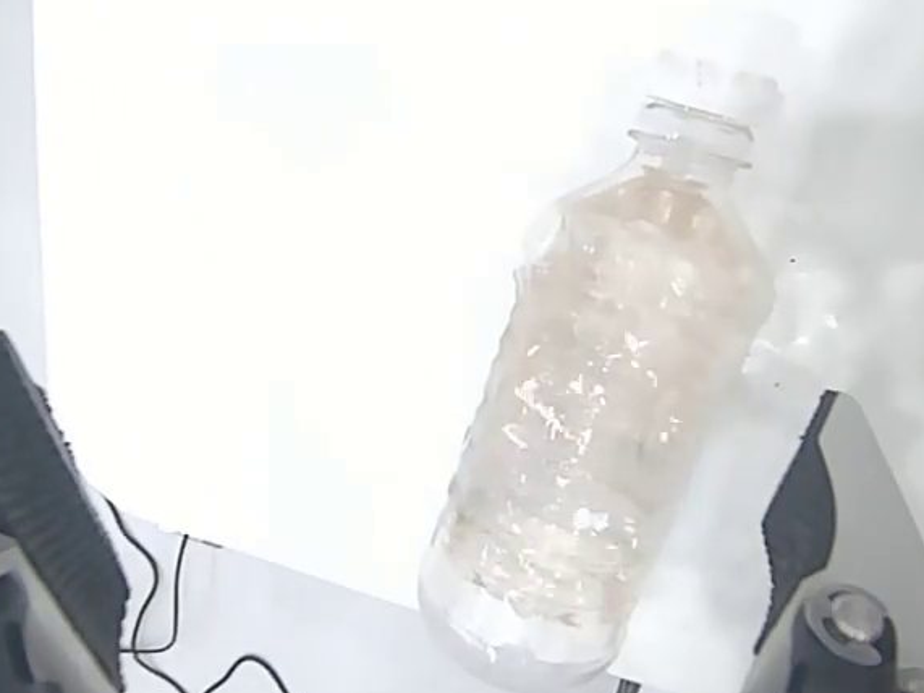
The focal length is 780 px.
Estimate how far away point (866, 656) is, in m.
0.084
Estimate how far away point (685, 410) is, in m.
0.249
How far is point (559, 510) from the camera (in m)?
0.267
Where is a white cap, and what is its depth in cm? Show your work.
Position in the image: (741, 96)
Opposite edges: (653, 70), (779, 108)
Size in pixels = sqrt((779 - 653)**2 + (108 - 70)**2) = 132 px
Real size ~ 3.6 cm
Distance = focal length * real size / size in pixels = 780 * 3.6 / 132 = 21.3 cm
